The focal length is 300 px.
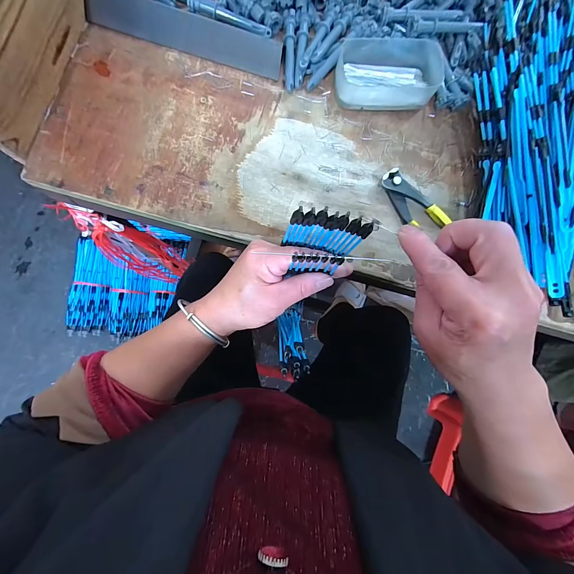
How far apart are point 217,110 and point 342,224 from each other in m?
0.244

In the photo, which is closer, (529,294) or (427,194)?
(529,294)

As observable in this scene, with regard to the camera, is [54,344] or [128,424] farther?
[54,344]

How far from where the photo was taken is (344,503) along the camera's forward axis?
0.607 ft

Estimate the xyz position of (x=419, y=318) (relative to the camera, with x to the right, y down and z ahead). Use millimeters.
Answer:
(88, 21, 197)

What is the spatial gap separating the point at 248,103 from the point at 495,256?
1.053 ft

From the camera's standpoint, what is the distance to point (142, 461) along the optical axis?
173mm

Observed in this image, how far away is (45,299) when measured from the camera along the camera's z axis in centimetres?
106.1

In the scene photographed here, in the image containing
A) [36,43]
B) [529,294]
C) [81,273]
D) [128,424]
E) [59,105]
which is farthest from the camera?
[81,273]

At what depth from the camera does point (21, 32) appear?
275 mm

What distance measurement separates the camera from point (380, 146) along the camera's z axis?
1.184 ft

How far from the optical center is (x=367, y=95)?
0.345 m

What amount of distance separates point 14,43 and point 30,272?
1.051 metres

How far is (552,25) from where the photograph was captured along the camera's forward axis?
1.097ft

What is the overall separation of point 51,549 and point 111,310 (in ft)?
3.249

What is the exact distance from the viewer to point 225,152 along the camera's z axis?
1.119 feet

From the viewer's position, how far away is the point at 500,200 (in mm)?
324

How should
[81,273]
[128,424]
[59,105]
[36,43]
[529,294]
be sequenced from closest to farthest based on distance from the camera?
[529,294] < [128,424] < [36,43] < [59,105] < [81,273]

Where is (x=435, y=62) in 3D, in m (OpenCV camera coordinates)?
(0.182, -0.274, 0.362)

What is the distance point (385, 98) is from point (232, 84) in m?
0.184

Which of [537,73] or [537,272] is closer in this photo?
[537,272]

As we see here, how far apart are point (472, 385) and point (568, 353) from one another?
82.6 cm

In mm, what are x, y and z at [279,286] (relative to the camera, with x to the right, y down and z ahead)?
(-6, -1, 244)
